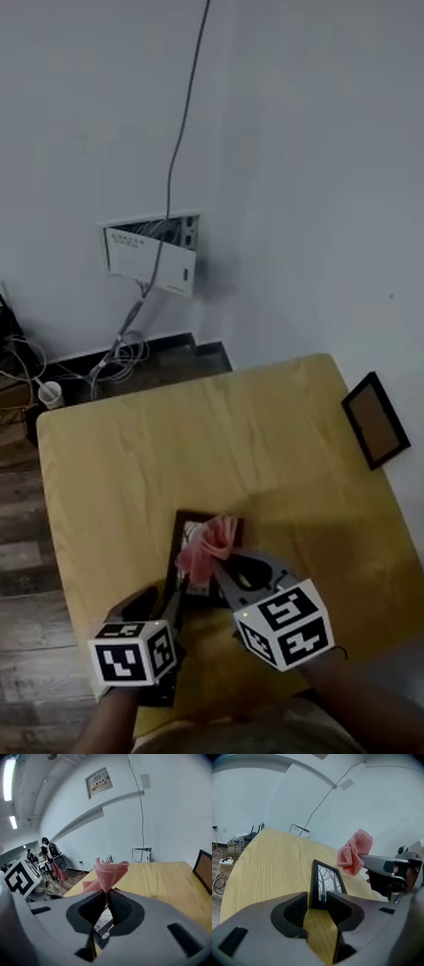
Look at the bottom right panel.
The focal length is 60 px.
Seen from the camera, the cloth seen at (354, 853) lies at a depth of 12cm.
Out of pixel (344, 850) and pixel (287, 837), the one further from the camera is pixel (287, 837).
Along the camera's viewing axis, pixel (320, 854) is 32cm out.
Pixel (367, 890) lies at roughly 29cm from the camera.
